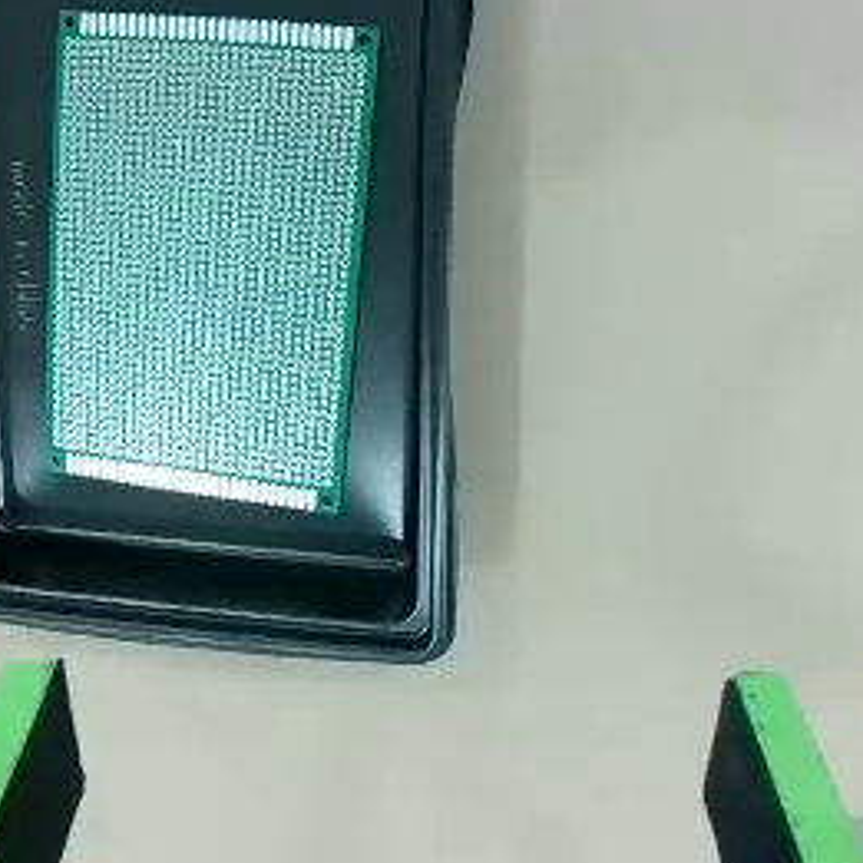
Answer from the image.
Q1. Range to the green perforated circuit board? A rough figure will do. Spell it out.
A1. two hundred eighty millimetres

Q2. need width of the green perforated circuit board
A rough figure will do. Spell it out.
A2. seventy-nine millimetres

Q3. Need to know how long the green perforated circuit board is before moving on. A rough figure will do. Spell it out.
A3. one hundred nineteen millimetres

